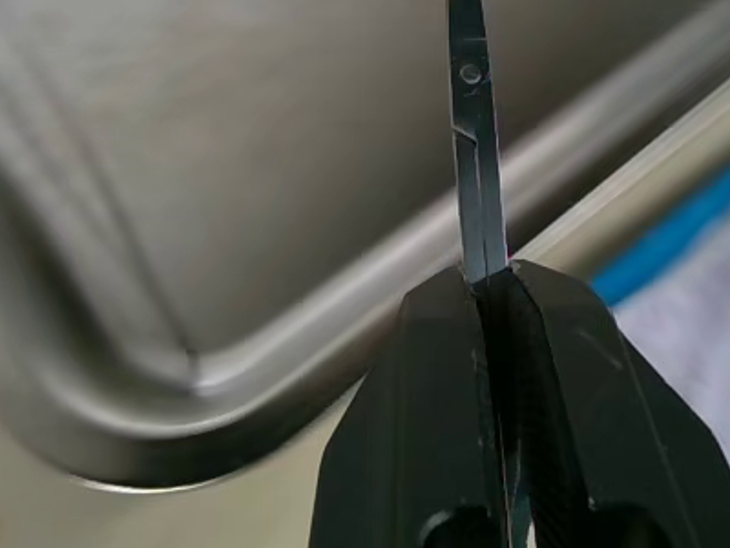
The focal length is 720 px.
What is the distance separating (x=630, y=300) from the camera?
0.179 meters

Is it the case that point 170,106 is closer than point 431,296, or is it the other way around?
point 431,296

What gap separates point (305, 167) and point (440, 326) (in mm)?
131

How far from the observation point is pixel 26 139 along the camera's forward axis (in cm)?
20.6

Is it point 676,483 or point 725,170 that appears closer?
point 676,483

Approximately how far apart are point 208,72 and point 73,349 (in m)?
0.089

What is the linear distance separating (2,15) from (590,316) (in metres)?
0.218

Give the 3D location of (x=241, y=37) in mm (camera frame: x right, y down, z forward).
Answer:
(-38, -73, 219)

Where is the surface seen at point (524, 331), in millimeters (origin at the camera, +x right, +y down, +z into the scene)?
(18, 6, 79)

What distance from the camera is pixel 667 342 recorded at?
0.177 meters

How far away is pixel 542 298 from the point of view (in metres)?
0.080

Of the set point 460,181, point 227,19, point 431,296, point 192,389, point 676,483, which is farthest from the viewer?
point 227,19

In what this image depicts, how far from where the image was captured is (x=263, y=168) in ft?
0.662

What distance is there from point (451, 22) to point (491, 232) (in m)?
0.036

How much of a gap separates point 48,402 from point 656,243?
15.7cm

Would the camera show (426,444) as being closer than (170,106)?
Yes

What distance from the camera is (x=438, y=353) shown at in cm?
7.3

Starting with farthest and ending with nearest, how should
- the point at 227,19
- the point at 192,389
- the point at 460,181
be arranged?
1. the point at 227,19
2. the point at 192,389
3. the point at 460,181

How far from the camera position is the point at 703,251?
184mm

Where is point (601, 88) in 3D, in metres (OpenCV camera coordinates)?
(0.070, -0.055, 0.205)

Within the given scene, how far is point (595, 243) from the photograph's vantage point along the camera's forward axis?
18.8 cm

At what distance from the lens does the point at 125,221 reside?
0.650 feet

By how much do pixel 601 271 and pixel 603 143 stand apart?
39 millimetres
